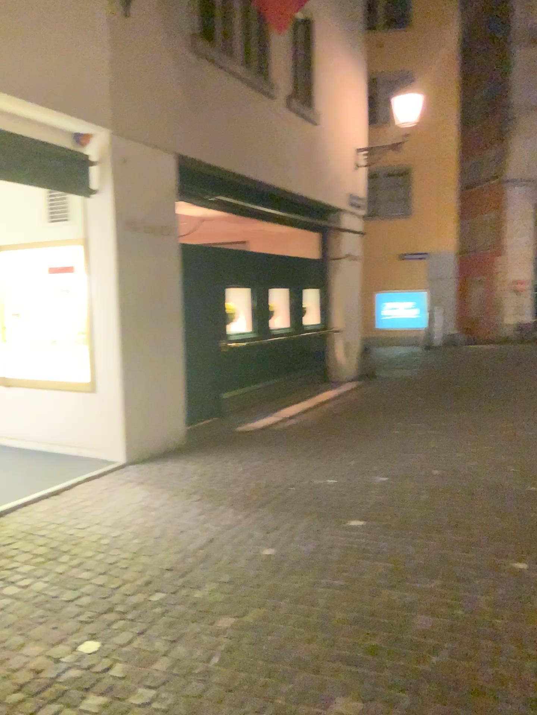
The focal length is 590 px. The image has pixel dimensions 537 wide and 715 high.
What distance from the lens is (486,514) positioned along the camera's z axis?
409 cm

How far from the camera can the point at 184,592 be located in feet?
10.7

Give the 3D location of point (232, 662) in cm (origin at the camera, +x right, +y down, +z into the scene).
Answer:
(-15, 135, 257)

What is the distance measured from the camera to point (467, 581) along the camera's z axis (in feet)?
10.4

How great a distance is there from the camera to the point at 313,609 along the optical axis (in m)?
2.96

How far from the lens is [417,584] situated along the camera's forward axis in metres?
3.17

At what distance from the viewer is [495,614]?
2840 millimetres

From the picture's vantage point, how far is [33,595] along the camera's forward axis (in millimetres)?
3264

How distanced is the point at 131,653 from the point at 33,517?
199 cm

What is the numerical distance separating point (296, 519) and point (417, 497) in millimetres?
955

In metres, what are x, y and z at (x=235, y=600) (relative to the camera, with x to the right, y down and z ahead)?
(-0.17, 1.32, 3.12)

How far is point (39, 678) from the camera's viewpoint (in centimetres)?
257

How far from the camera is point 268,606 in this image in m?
3.03

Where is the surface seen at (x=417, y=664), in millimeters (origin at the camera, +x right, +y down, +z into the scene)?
(621, 1312, 2473)
